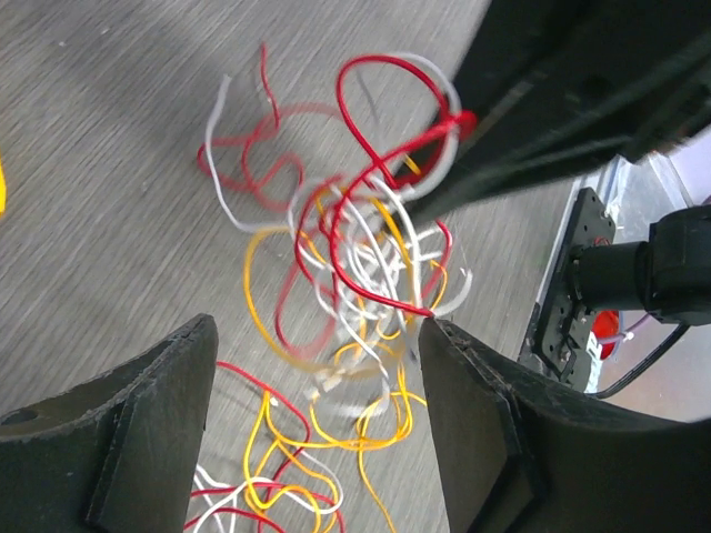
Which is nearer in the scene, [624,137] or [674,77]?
[674,77]

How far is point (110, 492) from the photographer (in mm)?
71

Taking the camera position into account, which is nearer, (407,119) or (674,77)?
(674,77)

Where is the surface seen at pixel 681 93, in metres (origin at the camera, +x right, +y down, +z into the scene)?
(0.082, -0.044, 0.124)

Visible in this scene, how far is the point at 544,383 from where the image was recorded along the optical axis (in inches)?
3.66

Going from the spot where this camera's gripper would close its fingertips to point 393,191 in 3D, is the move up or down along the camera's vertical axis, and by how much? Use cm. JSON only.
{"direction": "up", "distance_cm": 4.4}

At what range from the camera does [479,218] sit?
0.400 meters

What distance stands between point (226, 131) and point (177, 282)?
88 millimetres

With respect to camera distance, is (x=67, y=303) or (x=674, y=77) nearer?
(x=674, y=77)

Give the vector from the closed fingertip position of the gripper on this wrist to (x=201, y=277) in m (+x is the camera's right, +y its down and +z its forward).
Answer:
(-0.070, -0.013, 0.095)

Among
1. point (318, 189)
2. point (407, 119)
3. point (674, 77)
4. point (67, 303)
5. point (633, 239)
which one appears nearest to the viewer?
point (674, 77)

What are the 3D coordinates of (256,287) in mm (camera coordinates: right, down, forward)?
(-55, 11, 264)

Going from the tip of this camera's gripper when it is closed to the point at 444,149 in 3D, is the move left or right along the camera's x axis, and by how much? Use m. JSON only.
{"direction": "right", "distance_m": 0.037}

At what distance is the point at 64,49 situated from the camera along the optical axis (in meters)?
0.212

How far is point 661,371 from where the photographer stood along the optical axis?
601 mm

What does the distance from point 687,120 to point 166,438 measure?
0.156 m

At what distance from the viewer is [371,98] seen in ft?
1.099

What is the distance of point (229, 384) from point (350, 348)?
0.083 meters

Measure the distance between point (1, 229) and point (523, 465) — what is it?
213mm

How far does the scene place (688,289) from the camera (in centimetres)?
37.7

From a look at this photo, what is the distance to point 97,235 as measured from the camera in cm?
21.4

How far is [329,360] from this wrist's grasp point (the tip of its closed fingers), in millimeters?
147

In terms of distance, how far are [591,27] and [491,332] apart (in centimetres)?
31.2

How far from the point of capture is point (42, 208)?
0.201 metres

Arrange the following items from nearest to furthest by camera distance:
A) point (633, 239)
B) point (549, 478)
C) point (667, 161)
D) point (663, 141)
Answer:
1. point (549, 478)
2. point (663, 141)
3. point (633, 239)
4. point (667, 161)

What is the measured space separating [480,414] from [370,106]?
27.8cm

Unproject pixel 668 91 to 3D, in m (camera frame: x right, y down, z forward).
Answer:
(0.079, -0.044, 0.123)
